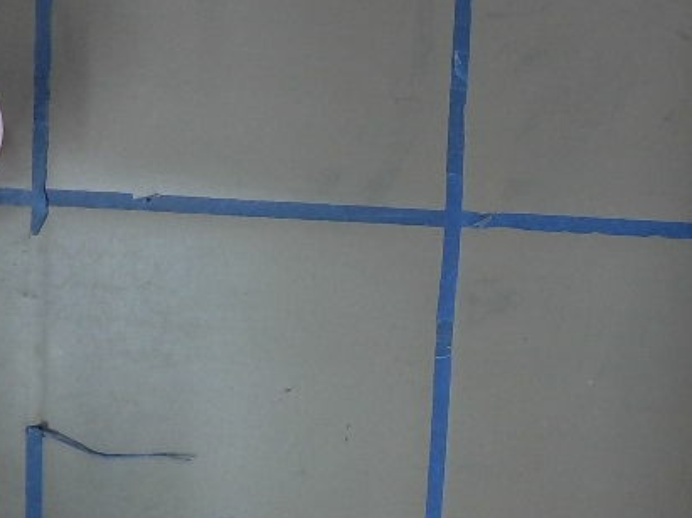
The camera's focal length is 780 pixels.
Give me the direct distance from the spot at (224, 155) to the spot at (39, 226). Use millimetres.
Looks like 119 millimetres.
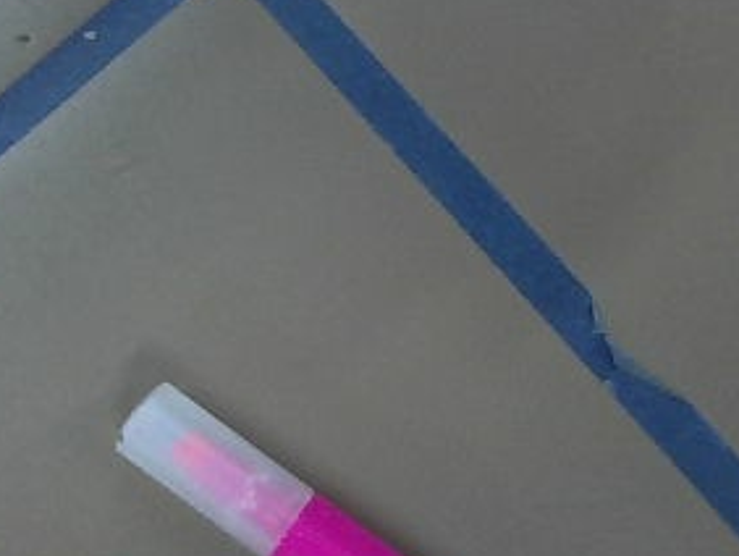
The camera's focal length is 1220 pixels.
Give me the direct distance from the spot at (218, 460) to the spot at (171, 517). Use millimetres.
Looks like 18 millimetres.
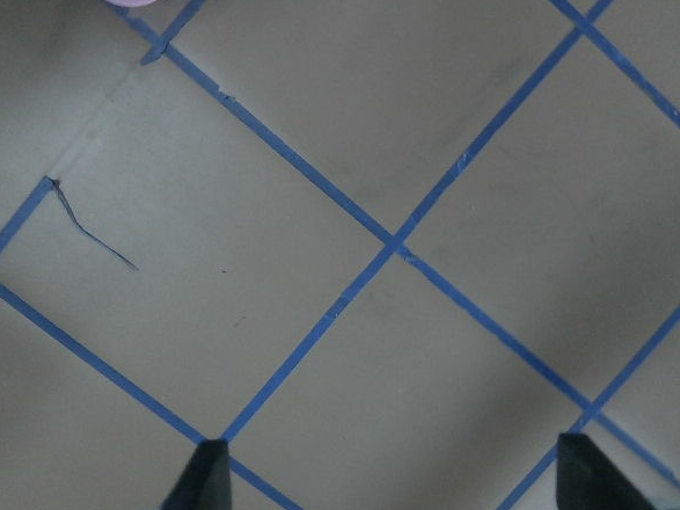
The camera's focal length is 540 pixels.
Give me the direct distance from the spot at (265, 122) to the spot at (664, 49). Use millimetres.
Looks like 340 millimetres.
